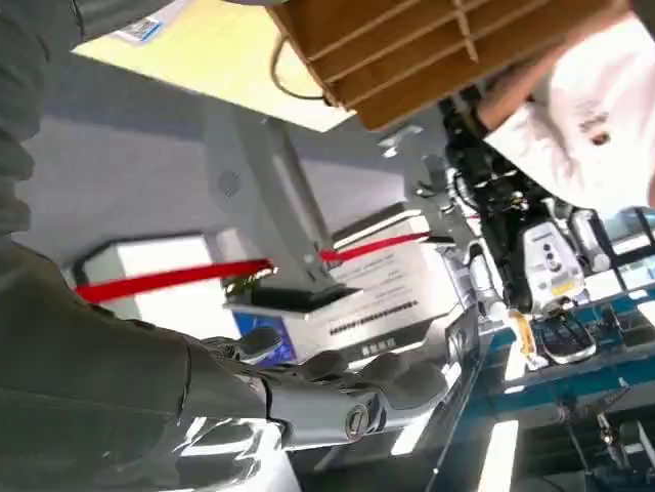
<question>Estimate how far from the lens the spot at pixel (x=454, y=41) is. (in inches) Answer in a sentence.</question>
<answer>Its depth is about 12.1 inches.</answer>
<question>Which has the larger distance to the camera, the spot at pixel (x=470, y=325) or the spot at pixel (x=465, y=63)? Answer in a sentence.</question>
<answer>The farther one is the spot at pixel (x=470, y=325).</answer>
<question>Depth reading at the spot at pixel (x=465, y=76)? (in inches) Answer in a sentence.</question>
<answer>Its depth is about 13.0 inches.</answer>
<question>How far is the spot at pixel (x=355, y=55) from me, looking through this camera? (in inches) Tell me briefly.</question>
<answer>Roughly 11.9 inches from the viewpoint.</answer>
<question>Please give distance of the spot at pixel (x=320, y=69) from the spot at pixel (x=470, y=325). (in inches) Tell me briefly.</question>
<answer>Somewhere around 231.5 inches.</answer>
<question>Compared with the spot at pixel (x=320, y=69), is the spot at pixel (x=457, y=124) farther from the camera? (yes/no)</question>
<answer>Yes</answer>
